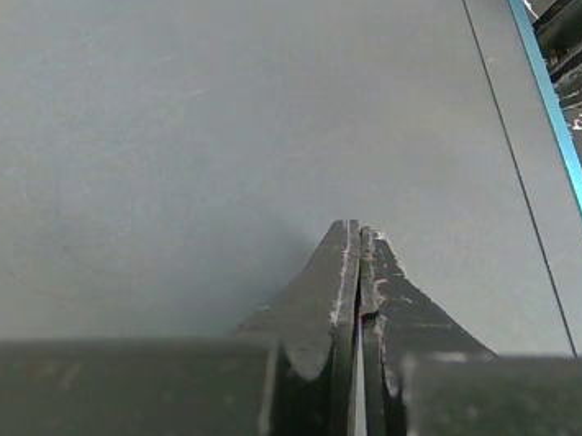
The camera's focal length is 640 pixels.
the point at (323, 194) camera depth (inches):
7.3
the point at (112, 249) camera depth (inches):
7.1
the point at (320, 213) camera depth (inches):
7.2
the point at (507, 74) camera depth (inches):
7.8
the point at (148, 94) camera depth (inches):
7.7
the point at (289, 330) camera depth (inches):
3.4
